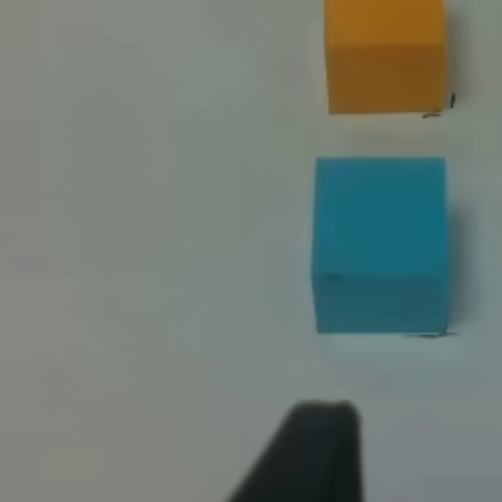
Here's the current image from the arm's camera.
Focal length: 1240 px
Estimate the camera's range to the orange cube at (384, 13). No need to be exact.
roughly 16 inches
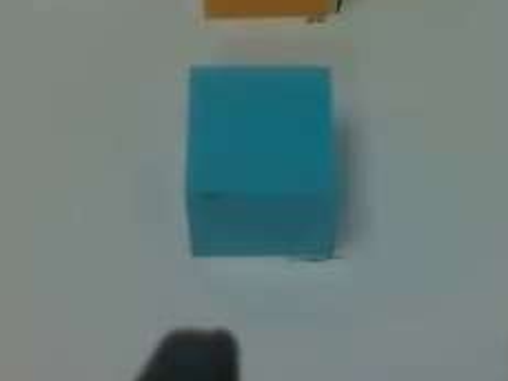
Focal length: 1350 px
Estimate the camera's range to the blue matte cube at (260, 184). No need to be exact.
roughly 14 inches
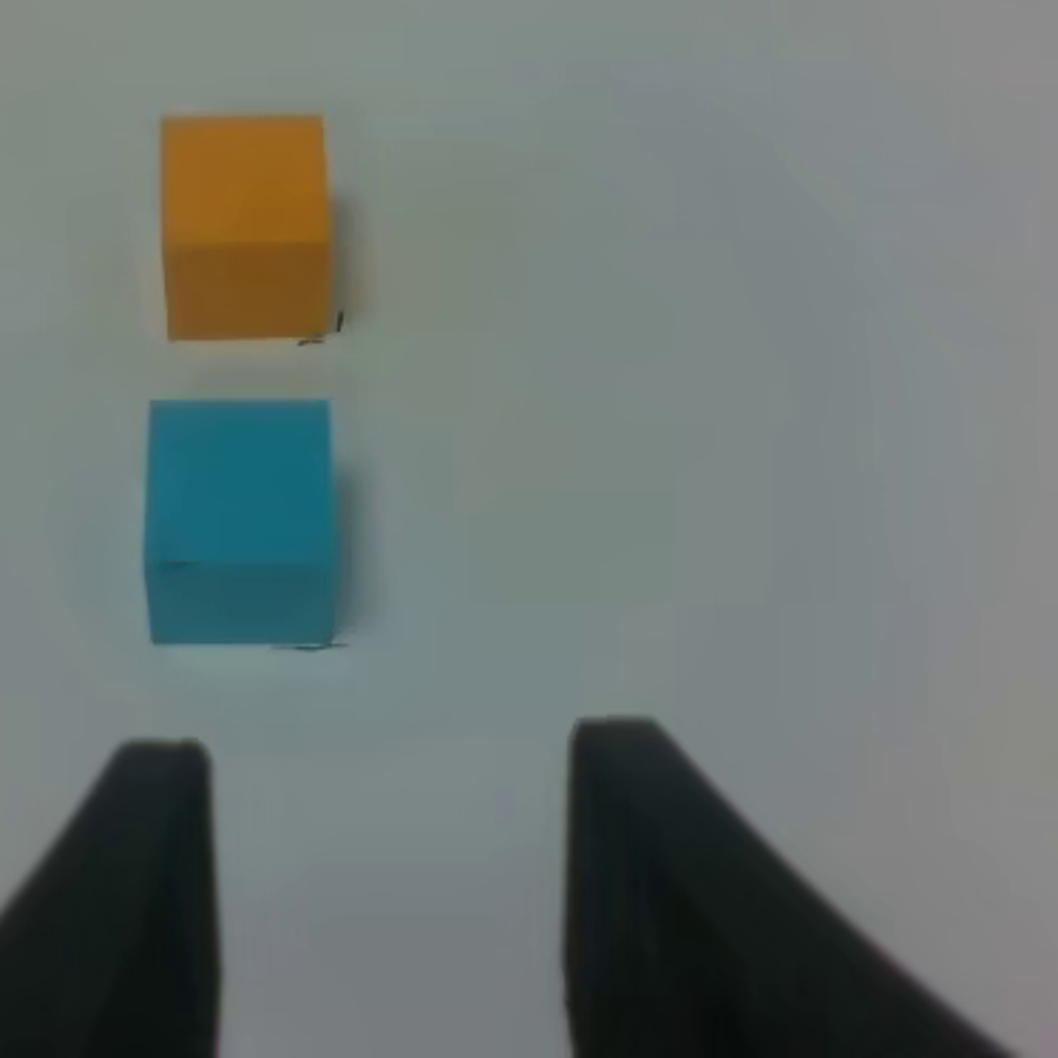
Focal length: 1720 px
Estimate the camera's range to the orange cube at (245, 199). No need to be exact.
roughly 16 inches
